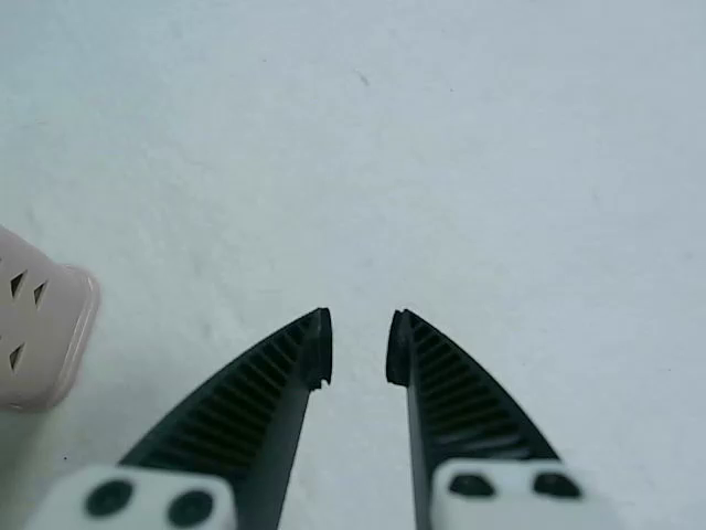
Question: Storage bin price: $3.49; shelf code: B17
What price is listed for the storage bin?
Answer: $3.49

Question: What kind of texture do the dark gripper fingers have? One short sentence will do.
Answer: The dark fingers have a row of parallel ridges along them.

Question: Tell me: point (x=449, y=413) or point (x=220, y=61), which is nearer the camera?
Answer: point (x=449, y=413)

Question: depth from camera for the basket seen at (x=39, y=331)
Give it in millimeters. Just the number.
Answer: 215

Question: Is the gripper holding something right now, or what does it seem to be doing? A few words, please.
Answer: Holding nothing, hovering over a pale surface

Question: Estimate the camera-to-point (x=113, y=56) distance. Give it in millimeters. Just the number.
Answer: 308

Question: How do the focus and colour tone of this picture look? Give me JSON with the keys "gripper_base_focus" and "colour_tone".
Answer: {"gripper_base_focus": "blurry", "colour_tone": "cool and pale"}

